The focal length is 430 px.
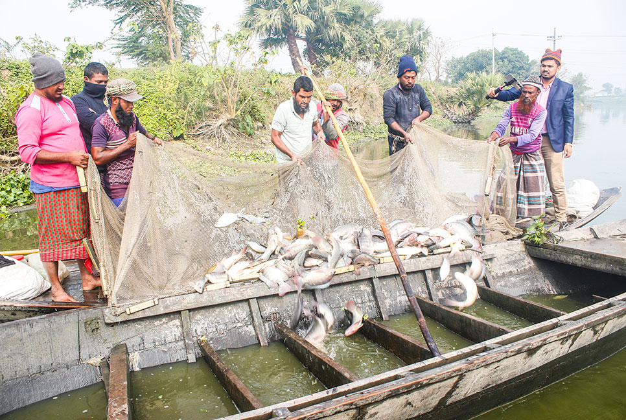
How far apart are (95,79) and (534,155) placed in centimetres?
482

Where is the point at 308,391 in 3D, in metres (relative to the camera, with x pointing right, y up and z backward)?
(-0.04, -1.34, -3.22)

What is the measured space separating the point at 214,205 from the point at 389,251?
5.75ft

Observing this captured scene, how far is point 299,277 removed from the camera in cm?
376

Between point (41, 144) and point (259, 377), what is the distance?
2438mm

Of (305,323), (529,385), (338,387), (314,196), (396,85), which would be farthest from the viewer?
(396,85)

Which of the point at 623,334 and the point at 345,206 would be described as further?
the point at 345,206

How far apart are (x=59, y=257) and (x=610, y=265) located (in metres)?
5.02

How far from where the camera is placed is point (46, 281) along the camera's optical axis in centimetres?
378

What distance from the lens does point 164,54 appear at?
2484 cm

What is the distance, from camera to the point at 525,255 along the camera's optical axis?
16.0 ft

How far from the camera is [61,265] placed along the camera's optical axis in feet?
13.4

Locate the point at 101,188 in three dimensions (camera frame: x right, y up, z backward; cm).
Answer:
(-163, 16, -336)

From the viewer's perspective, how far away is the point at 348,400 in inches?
91.7

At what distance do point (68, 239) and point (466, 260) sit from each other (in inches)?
146

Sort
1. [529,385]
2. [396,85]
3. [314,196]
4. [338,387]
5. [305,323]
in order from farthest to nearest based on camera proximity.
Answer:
[396,85] > [314,196] > [305,323] > [529,385] > [338,387]

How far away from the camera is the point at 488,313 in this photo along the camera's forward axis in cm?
429

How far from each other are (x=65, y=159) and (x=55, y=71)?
646 mm

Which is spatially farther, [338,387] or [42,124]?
[42,124]

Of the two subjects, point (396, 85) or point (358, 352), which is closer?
point (358, 352)

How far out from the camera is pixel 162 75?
1473cm

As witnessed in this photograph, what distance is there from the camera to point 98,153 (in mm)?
3561

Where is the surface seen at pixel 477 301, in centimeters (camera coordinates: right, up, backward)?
(170, -94, -448)
